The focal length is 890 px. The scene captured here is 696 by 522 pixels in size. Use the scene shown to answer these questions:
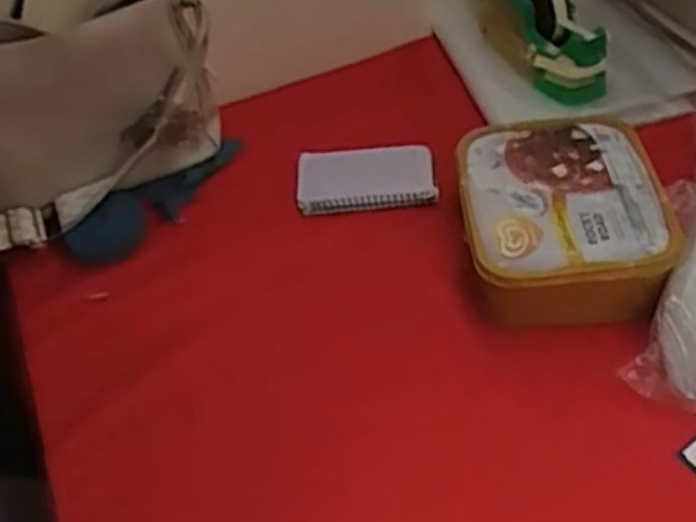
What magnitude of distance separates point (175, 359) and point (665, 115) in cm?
56.5

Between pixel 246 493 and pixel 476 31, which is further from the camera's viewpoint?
pixel 476 31

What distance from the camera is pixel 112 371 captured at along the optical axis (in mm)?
778

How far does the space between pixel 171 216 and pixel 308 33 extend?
48.2cm

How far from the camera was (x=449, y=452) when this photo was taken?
717 millimetres

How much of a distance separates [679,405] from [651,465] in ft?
0.165

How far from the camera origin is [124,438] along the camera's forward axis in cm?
73.9

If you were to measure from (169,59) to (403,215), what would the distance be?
0.270 meters

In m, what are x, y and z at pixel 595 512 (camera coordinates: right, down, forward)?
(0.181, 0.183, 0.666)

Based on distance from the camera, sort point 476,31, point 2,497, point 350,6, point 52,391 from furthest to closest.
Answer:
point 350,6
point 476,31
point 2,497
point 52,391

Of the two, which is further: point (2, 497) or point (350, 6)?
point (350, 6)

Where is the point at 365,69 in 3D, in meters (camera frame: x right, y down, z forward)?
(0.021, -0.224, 1.022)

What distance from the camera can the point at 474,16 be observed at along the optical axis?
103.8 cm

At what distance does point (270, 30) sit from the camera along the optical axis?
1245 mm

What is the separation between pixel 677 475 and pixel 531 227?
218mm

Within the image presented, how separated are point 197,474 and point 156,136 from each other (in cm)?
31.9

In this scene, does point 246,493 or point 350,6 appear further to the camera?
point 350,6

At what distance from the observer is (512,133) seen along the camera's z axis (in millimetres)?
830

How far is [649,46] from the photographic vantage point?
109.7 centimetres

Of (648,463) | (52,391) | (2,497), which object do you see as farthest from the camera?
(2,497)

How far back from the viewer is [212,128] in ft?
3.076

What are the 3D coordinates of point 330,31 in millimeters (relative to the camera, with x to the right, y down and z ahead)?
(-26, -335, 1272)

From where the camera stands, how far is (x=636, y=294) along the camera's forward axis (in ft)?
2.347
